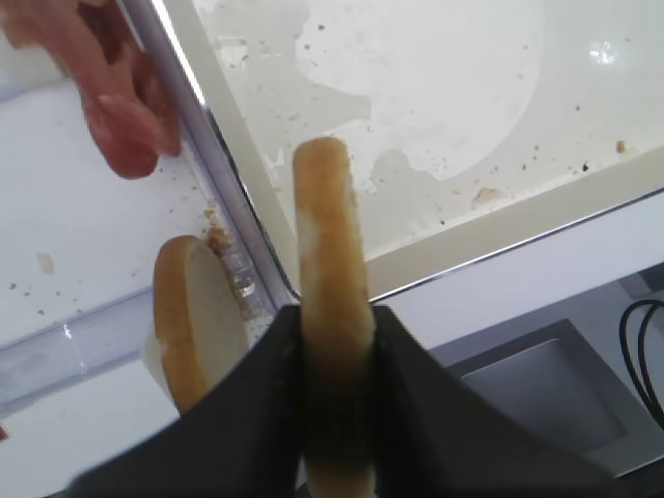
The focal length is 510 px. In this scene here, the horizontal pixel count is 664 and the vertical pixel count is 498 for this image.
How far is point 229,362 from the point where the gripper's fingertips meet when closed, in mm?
107

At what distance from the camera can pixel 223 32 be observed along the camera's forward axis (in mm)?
217

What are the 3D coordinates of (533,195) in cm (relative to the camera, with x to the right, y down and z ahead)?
(10.3, -1.5, 26.3)

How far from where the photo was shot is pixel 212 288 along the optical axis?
8.60 inches

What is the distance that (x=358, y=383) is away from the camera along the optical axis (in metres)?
0.10

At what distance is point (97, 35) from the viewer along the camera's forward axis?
0.16 meters

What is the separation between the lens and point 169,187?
24.0cm

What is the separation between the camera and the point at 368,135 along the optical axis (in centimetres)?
24.1

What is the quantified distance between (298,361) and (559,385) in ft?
1.41

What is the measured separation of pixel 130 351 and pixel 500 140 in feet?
0.72

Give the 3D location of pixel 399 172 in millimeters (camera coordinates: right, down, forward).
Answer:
(33, -26, 250)

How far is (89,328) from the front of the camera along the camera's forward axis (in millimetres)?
262

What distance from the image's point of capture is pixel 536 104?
245 mm

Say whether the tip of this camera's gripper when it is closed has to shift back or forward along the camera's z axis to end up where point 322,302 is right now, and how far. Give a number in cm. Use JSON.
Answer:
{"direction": "back", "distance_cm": 2.2}

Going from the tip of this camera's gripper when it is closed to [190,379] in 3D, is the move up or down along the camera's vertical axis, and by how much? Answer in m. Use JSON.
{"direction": "down", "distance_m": 0.025}

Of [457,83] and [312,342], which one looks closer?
[312,342]

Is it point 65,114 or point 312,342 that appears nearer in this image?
point 312,342

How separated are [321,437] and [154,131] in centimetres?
12.3

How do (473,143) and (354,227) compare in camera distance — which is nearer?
(354,227)

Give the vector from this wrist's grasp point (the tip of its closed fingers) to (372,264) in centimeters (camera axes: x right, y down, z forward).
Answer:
(2.0, -0.8, 14.2)

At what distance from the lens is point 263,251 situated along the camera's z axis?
25.3 centimetres

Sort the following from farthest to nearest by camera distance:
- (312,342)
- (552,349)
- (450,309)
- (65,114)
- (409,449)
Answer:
(552,349) → (450,309) → (65,114) → (312,342) → (409,449)

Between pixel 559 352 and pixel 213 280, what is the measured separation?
0.38 meters

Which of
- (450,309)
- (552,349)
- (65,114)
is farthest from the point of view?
(552,349)

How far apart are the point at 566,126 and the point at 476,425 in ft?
0.72

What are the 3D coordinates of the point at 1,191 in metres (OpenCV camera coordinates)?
(-0.150, -0.015, 0.231)

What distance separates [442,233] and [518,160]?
5.2cm
